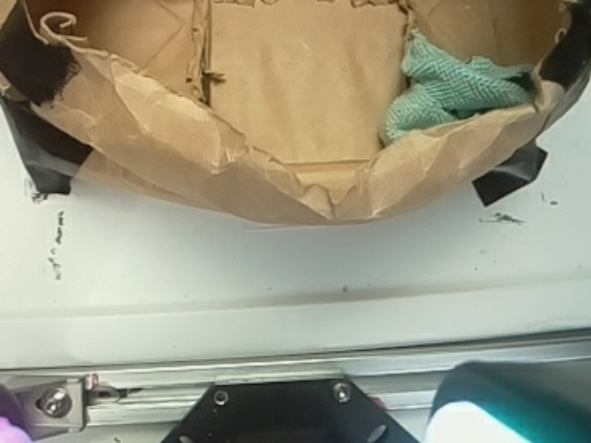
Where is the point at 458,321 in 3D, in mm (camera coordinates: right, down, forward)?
(84, 52, 287)

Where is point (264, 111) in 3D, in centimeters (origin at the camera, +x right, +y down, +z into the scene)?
(-1.5, -5.8, 28.1)

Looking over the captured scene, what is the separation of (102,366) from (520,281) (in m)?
0.224

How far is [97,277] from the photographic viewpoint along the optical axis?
266 mm

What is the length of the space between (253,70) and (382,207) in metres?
0.142

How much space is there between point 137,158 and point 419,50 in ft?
0.513

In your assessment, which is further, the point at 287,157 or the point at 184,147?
the point at 287,157

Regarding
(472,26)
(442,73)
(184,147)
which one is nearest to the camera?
(184,147)

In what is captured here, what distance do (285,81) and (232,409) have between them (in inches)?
6.74

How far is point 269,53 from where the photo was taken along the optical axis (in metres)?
0.285

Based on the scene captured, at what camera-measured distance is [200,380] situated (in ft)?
0.889

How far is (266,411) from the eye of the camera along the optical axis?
0.259 meters

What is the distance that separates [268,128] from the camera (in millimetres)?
281

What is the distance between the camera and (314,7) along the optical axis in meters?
0.290

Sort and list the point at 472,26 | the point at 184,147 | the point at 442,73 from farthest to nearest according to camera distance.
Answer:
the point at 472,26, the point at 442,73, the point at 184,147

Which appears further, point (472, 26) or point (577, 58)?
point (472, 26)

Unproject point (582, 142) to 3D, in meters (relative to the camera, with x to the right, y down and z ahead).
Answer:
(0.156, -0.043, 0.305)

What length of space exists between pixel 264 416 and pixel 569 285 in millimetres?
174

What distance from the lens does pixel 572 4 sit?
0.592 ft

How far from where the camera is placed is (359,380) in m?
0.278

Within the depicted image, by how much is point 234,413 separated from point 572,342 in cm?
18.4

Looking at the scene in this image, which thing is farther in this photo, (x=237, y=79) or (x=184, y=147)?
(x=237, y=79)

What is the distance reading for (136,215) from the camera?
271 mm
